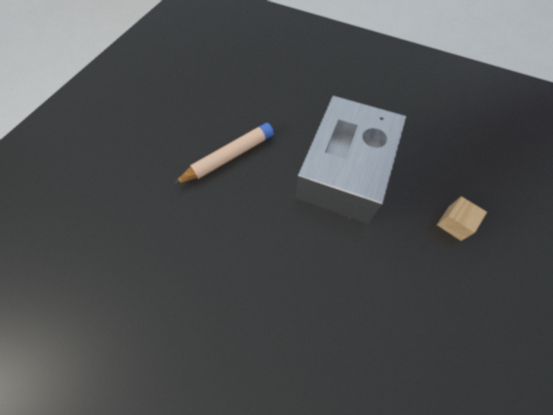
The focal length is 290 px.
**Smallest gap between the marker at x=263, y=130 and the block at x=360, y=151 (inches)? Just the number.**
2.4

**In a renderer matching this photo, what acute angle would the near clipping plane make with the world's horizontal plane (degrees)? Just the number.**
26

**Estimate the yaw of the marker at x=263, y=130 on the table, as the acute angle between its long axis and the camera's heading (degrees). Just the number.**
54

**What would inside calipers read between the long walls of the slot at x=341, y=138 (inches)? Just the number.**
1.0

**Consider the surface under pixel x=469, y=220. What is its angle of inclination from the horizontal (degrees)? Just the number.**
0

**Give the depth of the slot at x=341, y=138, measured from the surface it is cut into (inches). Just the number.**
0.8

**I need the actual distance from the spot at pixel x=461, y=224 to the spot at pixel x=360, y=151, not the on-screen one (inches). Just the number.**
5.3

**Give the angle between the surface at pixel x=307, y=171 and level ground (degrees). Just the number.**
0

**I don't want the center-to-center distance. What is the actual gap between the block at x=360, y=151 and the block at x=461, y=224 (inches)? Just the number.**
3.0

